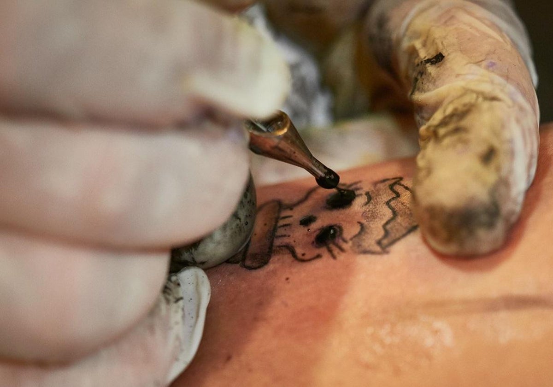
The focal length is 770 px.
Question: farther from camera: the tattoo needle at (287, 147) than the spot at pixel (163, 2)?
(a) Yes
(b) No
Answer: (a) Yes

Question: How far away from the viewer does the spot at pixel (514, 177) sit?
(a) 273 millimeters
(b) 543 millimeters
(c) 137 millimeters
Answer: (c) 137 millimeters

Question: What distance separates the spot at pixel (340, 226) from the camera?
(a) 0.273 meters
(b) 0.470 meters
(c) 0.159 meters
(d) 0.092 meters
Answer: (c) 0.159 meters

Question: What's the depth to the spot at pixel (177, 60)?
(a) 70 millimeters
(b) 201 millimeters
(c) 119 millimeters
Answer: (c) 119 millimeters

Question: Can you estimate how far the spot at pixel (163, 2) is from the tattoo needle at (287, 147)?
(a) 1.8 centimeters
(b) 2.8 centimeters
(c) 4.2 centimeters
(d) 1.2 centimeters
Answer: (c) 4.2 centimeters

